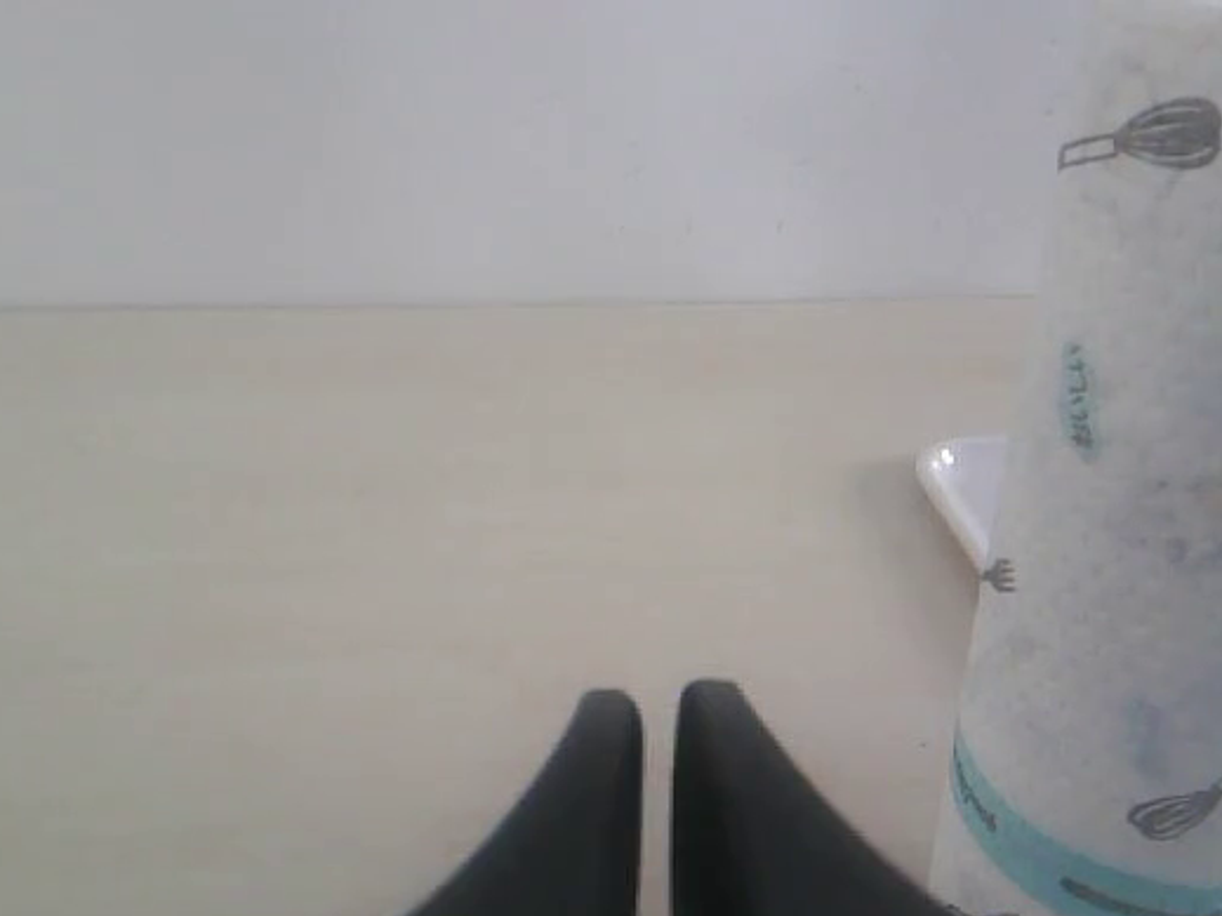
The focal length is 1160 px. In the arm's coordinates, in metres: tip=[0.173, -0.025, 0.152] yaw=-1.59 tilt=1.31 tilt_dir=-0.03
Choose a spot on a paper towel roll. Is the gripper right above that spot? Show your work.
Paper towel roll: at (1190, 542)
Going straight down, the gripper lands: below the image
Offset right in the image ≈ 0.090 m
Offset up in the image ≈ 0.079 m
Image right, in the arm's axes = (cos(yaw), sin(yaw)) = (cos(-1.59), sin(-1.59)) = (-0.019, -1.000)
Image up, in the arm's axes = (-sin(yaw), cos(yaw)) = (1.000, -0.019)
Move = offset right × image right + offset up × image up = 0.090 × (-0.019, -1.000) + 0.079 × (1.000, -0.019) = (0.077, -0.092) m
Goal = tip + move = (0.173, -0.025) + (0.077, -0.092) = (0.250, -0.117) m
Length of the move = √(0.077² + (-0.092)²) = 0.120 m
Lined up (within 0.02 m)? 0.120 ≥ 0.02, so no
